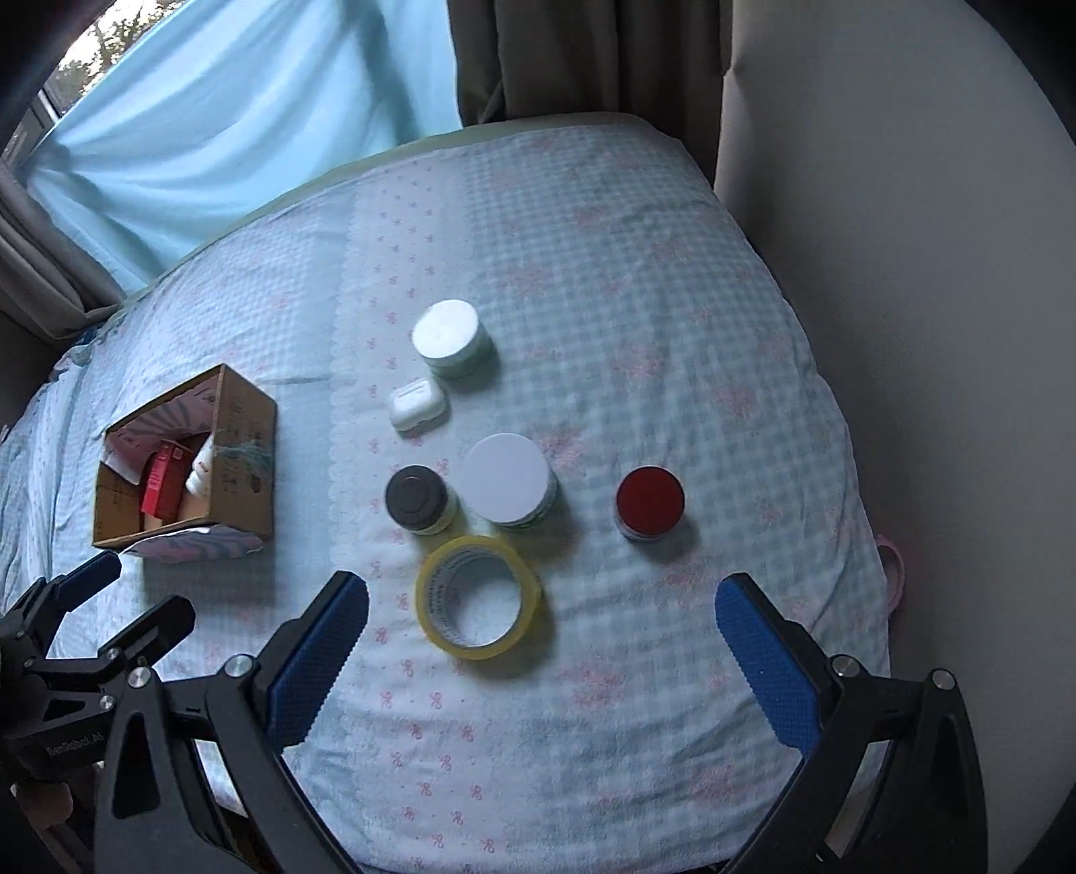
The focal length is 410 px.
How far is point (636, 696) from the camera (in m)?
0.279
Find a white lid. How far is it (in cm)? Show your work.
Pixel: (506, 471)
Edge pixels: (486, 518), (526, 438)
Size in pixels = sqrt((526 - 486)**2 + (518 - 438)**2) = 89 px
True size ~ 6.7 cm
Depth = focal length * true size / size in pixels = 410 * 6.7 / 89 = 30.9 cm
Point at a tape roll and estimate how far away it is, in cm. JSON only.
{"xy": [476, 593], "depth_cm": 33.2}
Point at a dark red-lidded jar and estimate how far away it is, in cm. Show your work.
Pixel: (647, 496)
Edge pixels: (650, 466), (650, 541)
Size in pixels = 541 - 466 = 75 px
True size ~ 5.6 cm
Depth = focal length * true size / size in pixels = 410 * 5.6 / 75 = 30.6 cm
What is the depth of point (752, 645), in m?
0.087
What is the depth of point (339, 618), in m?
0.092
